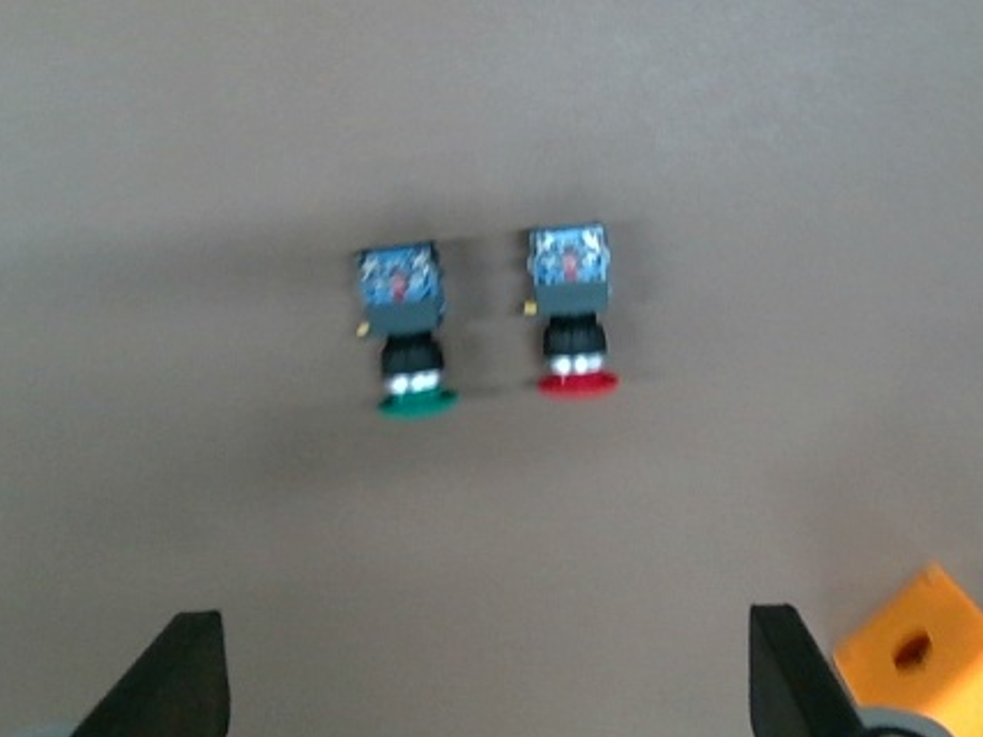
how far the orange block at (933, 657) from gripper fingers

My estimate: 317 millimetres.

